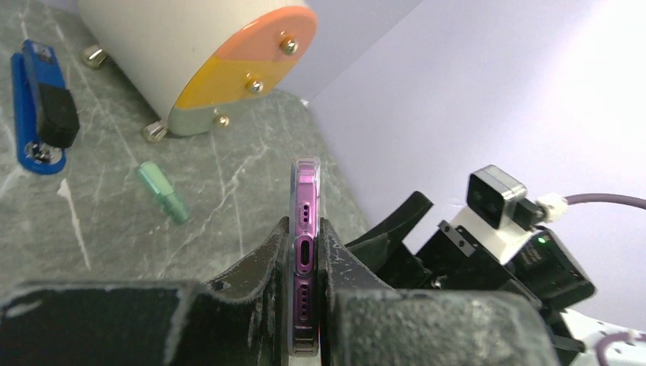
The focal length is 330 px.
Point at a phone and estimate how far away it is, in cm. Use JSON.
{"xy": [305, 165], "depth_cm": 13.2}
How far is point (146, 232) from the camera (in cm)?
36.6
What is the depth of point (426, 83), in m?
0.784
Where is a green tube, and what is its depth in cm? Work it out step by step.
Location: (148, 171)
Opposite edges: (143, 163), (185, 222)
Size in pixels = sqrt((185 - 143)**2 + (222 - 163)**2) = 72 px
True size ~ 8.7 cm
Distance = focal length * true size / size in pixels = 330 * 8.7 / 72 = 39.9 cm
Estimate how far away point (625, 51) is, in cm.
59.3
